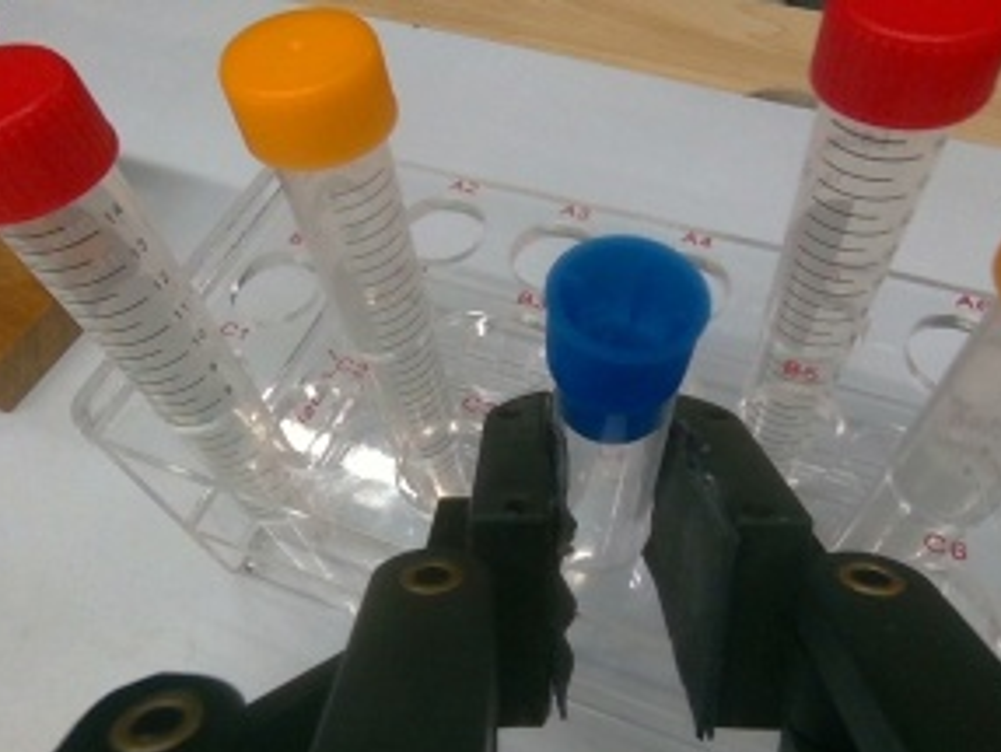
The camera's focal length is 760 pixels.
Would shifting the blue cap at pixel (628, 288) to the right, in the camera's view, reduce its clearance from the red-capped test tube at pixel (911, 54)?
Yes
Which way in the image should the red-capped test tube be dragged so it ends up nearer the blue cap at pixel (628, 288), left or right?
Left
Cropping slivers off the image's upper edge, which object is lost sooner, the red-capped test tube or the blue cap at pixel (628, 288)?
The red-capped test tube
